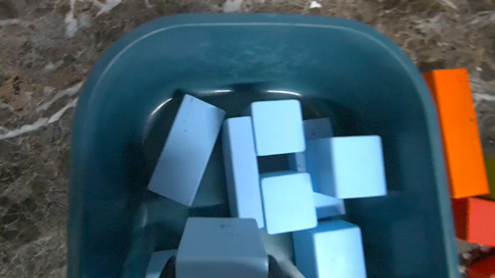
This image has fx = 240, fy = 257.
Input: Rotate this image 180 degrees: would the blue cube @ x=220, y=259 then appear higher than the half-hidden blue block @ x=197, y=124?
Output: Yes
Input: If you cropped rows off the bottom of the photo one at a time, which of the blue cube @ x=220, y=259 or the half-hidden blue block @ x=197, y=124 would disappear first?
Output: The blue cube
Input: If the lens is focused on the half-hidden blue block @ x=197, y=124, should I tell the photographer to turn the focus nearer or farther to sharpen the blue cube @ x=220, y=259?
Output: Nearer
